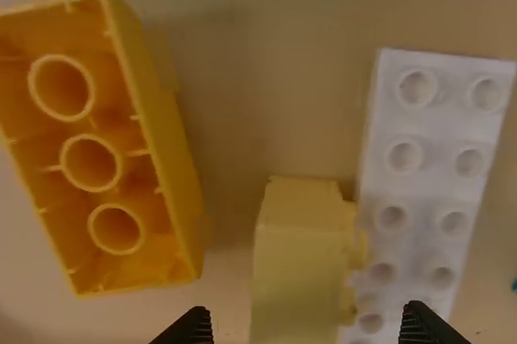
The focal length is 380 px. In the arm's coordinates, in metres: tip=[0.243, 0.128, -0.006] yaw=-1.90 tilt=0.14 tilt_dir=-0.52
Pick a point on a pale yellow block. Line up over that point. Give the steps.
Pale yellow block: pixel (296, 282)
Spot straight below the gripper: (308, 325)
Gap right in the picture ~ -0.002 m
Gap up in the picture ~ 0.016 m
Picture right, in the arm's axes = (cos(yaw), sin(yaw)) = (cos(-1.90), sin(-1.90)) = (-0.323, -0.946)
Picture up, in the arm's axes = (-sin(yaw), cos(yaw)) = (0.946, -0.323)
Move = gap right * picture right + gap up * picture up = -0.002 * (-0.323, -0.946) + 0.016 * (0.946, -0.323) = (0.016, -0.003) m
New position = tip + move = (0.243, 0.128) + (0.016, -0.003) = (0.259, 0.125) m
Distance to move = sqrt(0.016**2 + (-0.003)**2) = 0.016 m
Lined up to begin with (within 0.02 m)? 0.016 < 0.02, so yes
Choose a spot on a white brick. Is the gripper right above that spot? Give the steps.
White brick: pixel (429, 147)
Spot straight below the gripper: (308, 325)
Gap right in the picture ~ 0.034 m
Gap up in the picture ~ 0.041 m
Picture right, in the arm's axes = (cos(yaw), sin(yaw)) = (cos(-1.90), sin(-1.90)) = (-0.323, -0.946)
Picture up, in the arm's axes = (-sin(yaw), cos(yaw)) = (0.946, -0.323)
Move = gap right * picture right + gap up * picture up = 0.034 * (-0.323, -0.946) + 0.041 * (0.946, -0.323) = (0.028, -0.045) m
New position = tip + move = (0.243, 0.128) + (0.028, -0.045) = (0.271, 0.083) m
Distance to move = sqrt(0.028**2 + (-0.045)**2) = 0.053 m
Lined up (within 0.02 m)? 0.053 >= 0.02, so no
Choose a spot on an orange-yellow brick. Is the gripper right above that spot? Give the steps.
Orange-yellow brick: pixel (171, 160)
Spot straight below the gripper: (308, 325)
Gap right in the picture ~ -0.032 m
Gap up in the picture ~ 0.041 m
Picture right, in the arm's axes = (cos(yaw), sin(yaw)) = (cos(-1.90), sin(-1.90)) = (-0.323, -0.946)
Picture up, in the arm's axes = (-sin(yaw), cos(yaw)) = (0.946, -0.323)
Move = gap right * picture right + gap up * picture up = -0.032 * (-0.323, -0.946) + 0.041 * (0.946, -0.323) = (0.049, 0.017) m
New position = tip + move = (0.243, 0.128) + (0.049, 0.017) = (0.292, 0.145) m
Distance to move = sqrt(0.049**2 + 0.017**2) = 0.052 m
Lined up (within 0.02 m)? 0.052 >= 0.02, so no
